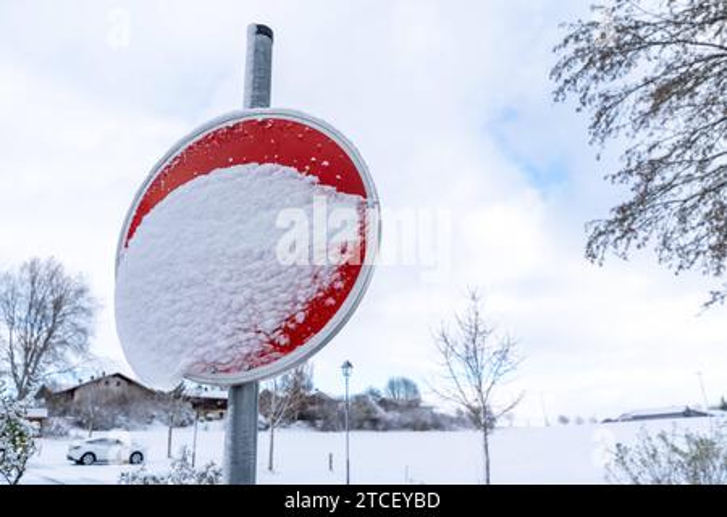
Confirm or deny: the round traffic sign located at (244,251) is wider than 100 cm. No.
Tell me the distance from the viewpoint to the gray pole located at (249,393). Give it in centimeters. 130 cm.
